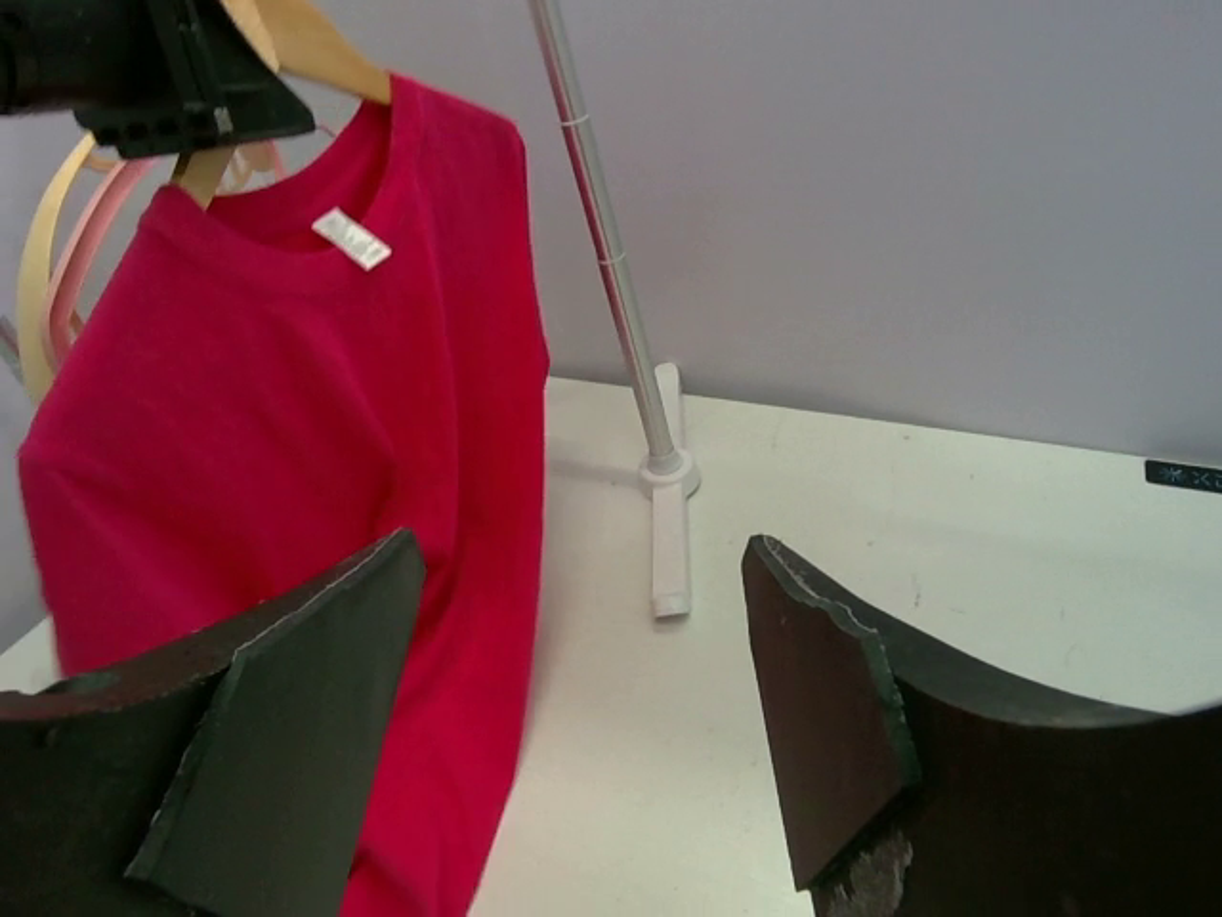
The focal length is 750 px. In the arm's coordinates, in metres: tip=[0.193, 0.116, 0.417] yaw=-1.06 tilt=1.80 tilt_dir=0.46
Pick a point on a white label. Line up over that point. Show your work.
White label: pixel (337, 228)
Where the gripper would land: below the image
Gap right in the image ~ -0.157 m
Gap up in the image ~ 0.315 m
Image right, in the arm's axes = (cos(yaw), sin(yaw)) = (cos(-1.06), sin(-1.06)) = (0.489, -0.872)
Image up, in the arm's axes = (-sin(yaw), cos(yaw)) = (0.872, 0.489)
Move = gap right * image right + gap up * image up = -0.157 * (0.489, -0.872) + 0.315 * (0.872, 0.489) = (0.198, 0.291) m
Target = tip + move = (0.193, 0.116) + (0.198, 0.291) = (0.391, 0.407) m
Length of the move = sqrt(0.198**2 + 0.291**2) = 0.352 m
Lined up already (within 0.02 m)? 0.352 >= 0.02, so no
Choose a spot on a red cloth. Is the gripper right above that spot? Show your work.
Red cloth: pixel (264, 405)
Where the gripper would land: below the image
Gap right in the image ~ -0.191 m
Gap up in the image ~ 0.219 m
Image right, in the arm's axes = (cos(yaw), sin(yaw)) = (cos(-1.06), sin(-1.06)) = (0.489, -0.872)
Image up, in the arm's axes = (-sin(yaw), cos(yaw)) = (0.872, 0.489)
Move = gap right * image right + gap up * image up = -0.191 * (0.489, -0.872) + 0.219 * (0.872, 0.489) = (0.098, 0.274) m
Target = tip + move = (0.193, 0.116) + (0.098, 0.274) = (0.291, 0.390) m
Length of the move = sqrt(0.098**2 + 0.274**2) = 0.291 m
Lined up (within 0.02 m)? 0.291 >= 0.02, so no
